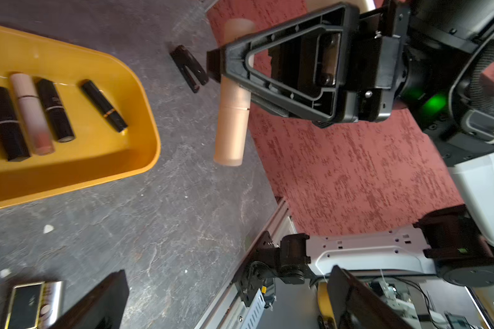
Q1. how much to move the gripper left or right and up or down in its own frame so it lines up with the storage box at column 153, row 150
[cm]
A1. left 11.3, down 4.5

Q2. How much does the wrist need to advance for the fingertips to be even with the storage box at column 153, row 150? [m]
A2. 0.234

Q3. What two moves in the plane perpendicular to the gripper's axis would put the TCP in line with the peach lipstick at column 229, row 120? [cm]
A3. right 0.1, up 4.6

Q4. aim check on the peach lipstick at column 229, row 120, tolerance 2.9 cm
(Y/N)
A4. N.

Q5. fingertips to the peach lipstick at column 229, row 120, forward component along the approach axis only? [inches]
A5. 2.9

